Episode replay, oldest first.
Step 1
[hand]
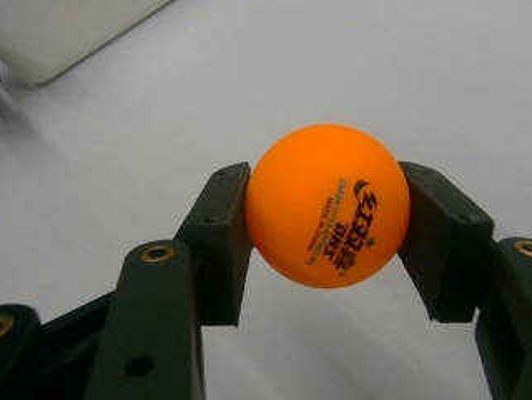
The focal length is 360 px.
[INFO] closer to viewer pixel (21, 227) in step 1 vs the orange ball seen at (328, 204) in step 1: orange ball seen at (328, 204) in step 1
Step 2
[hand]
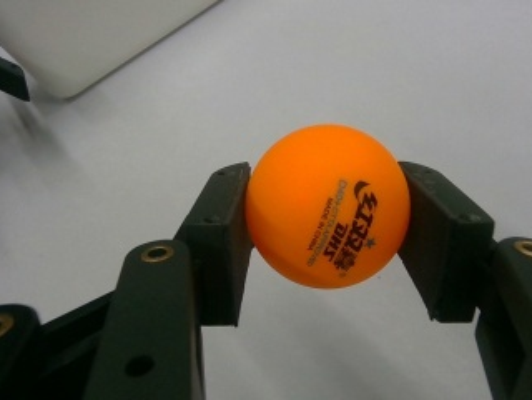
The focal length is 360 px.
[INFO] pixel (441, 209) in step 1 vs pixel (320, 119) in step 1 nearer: pixel (441, 209) in step 1
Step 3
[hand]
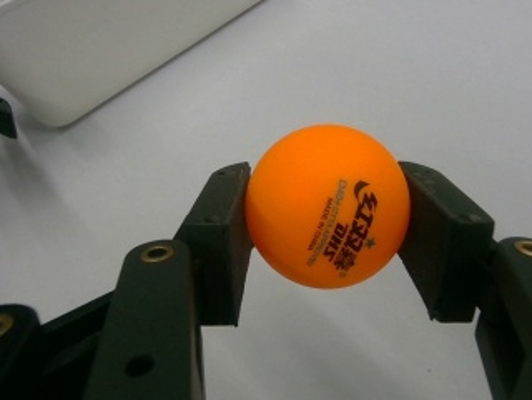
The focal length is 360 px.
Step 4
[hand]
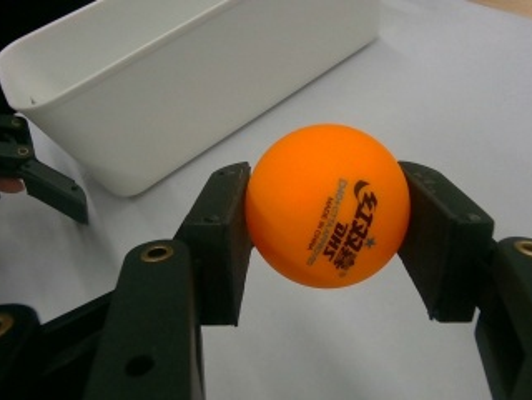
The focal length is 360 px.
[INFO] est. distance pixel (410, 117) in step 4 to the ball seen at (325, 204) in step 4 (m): 0.21
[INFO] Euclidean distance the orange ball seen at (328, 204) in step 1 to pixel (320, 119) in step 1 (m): 0.16
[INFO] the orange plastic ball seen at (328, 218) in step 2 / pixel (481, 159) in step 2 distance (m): 0.15
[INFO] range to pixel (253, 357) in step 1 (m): 0.15
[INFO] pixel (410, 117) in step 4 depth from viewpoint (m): 0.26
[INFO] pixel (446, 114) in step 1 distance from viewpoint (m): 0.20
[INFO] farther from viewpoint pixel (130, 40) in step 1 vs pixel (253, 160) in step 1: pixel (130, 40) in step 1
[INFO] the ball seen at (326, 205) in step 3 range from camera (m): 0.08
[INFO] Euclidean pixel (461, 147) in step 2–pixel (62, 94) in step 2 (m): 0.33
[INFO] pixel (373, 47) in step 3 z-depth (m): 0.29
